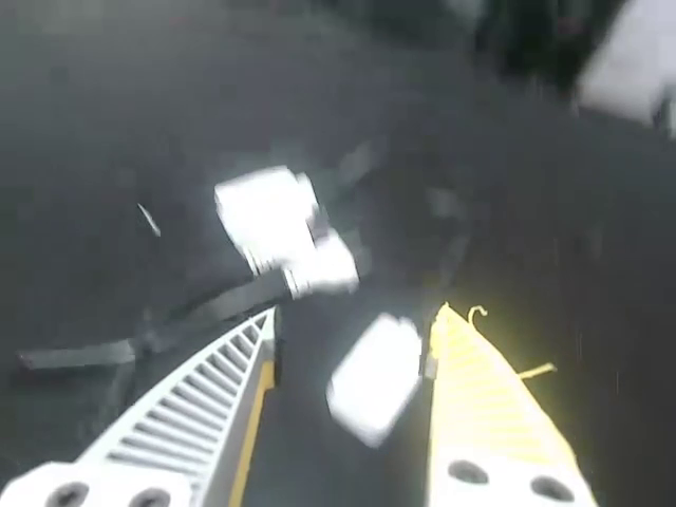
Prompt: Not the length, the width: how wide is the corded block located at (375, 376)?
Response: 38 millimeters

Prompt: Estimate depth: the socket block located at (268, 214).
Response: 294 millimeters

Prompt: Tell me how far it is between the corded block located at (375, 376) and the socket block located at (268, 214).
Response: 116 millimeters

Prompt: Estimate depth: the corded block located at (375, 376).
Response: 243 millimeters

